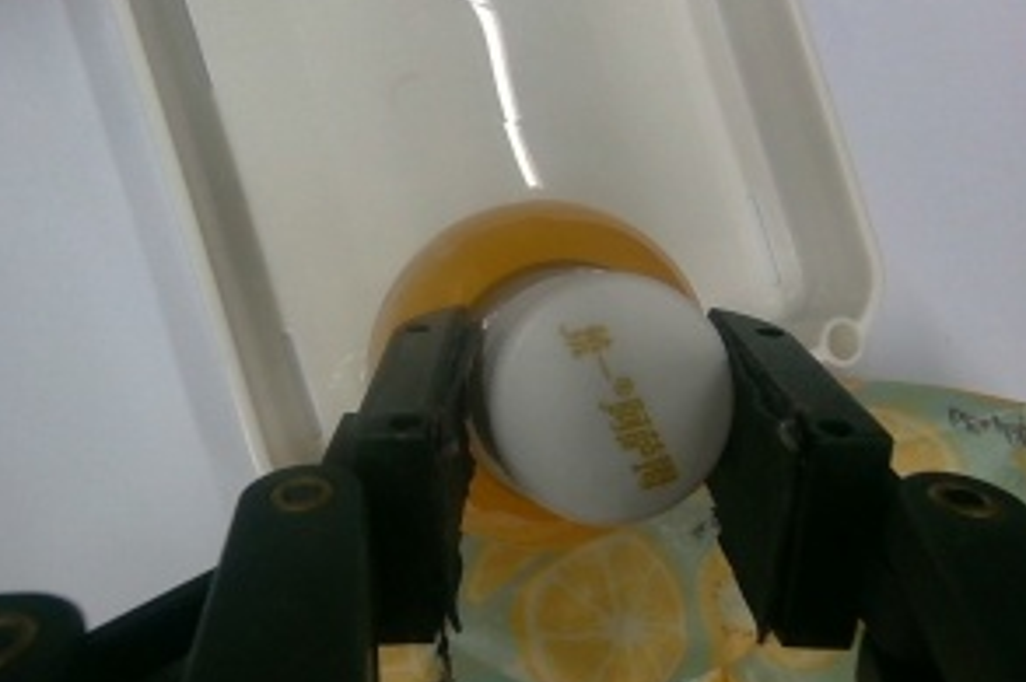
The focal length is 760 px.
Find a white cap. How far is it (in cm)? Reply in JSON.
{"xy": [607, 382], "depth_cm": 8.8}
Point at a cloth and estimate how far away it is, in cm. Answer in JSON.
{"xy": [611, 662], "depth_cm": 17.6}
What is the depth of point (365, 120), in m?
0.249
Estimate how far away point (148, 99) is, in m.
0.203
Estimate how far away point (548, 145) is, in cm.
26.2
